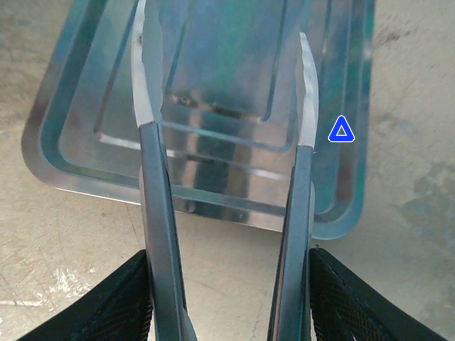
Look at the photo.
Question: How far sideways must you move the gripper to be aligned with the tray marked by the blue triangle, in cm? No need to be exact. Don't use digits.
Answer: Ten centimetres to the right.

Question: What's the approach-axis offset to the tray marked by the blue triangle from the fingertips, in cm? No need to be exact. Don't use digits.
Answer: Seventeen centimetres.

